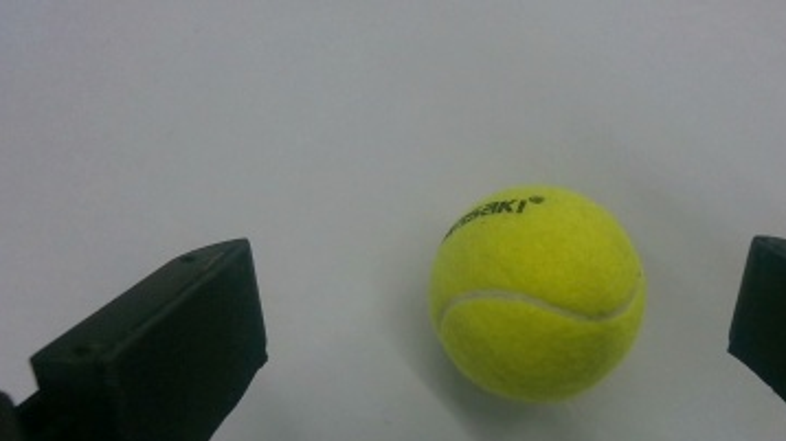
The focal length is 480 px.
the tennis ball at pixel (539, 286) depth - 12 centimetres.
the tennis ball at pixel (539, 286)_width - 6 centimetres.
